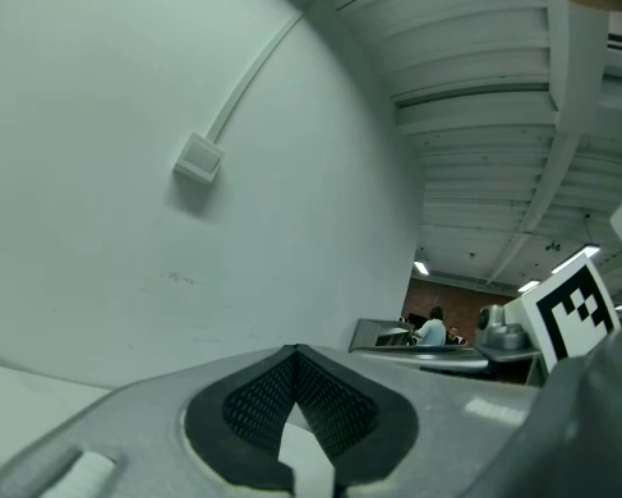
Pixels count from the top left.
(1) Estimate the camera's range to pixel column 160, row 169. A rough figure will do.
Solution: 335 millimetres
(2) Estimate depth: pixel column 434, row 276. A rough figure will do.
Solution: 5416 millimetres
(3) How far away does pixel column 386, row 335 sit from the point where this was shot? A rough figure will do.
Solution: 1143 millimetres
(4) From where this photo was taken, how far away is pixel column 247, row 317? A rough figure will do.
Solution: 546 millimetres
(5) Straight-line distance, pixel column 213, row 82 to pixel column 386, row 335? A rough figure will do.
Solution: 1456 millimetres
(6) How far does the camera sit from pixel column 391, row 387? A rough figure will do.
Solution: 62 millimetres
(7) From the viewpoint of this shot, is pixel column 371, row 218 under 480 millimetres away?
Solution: Nope
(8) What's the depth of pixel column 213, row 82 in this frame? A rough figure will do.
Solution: 378 millimetres
